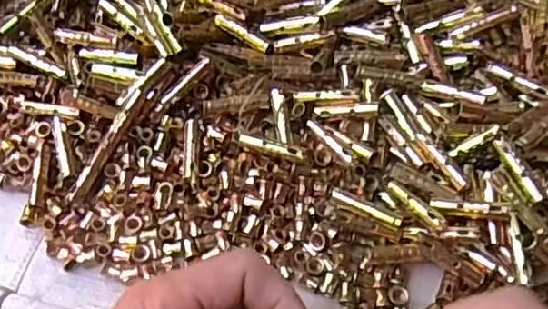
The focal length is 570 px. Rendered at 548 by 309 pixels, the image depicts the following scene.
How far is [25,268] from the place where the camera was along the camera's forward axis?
1.023ft

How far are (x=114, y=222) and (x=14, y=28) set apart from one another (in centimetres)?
15.5

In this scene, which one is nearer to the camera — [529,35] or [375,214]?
[375,214]

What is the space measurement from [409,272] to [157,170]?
0.154 meters

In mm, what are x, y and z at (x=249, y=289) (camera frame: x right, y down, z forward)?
(-10, 52, 221)

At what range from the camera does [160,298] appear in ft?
0.694

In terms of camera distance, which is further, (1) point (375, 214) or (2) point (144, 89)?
(2) point (144, 89)

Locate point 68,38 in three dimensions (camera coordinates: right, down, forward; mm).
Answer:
(-132, -75, 366)

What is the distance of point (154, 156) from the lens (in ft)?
1.109

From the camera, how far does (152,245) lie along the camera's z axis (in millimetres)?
315

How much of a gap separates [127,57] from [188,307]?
20.0cm

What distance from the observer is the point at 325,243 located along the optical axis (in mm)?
312

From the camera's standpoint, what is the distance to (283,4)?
0.369 m

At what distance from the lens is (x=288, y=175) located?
0.332 meters

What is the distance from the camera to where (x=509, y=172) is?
0.304m

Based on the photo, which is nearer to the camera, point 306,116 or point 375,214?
point 375,214

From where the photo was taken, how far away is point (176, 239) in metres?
0.318

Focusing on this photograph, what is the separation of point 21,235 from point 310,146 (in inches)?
6.86

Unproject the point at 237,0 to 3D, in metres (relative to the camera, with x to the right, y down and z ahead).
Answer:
(-0.024, -0.099, 0.371)

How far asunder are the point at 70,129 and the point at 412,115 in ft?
0.667

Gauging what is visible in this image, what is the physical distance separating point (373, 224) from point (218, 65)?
0.460 feet
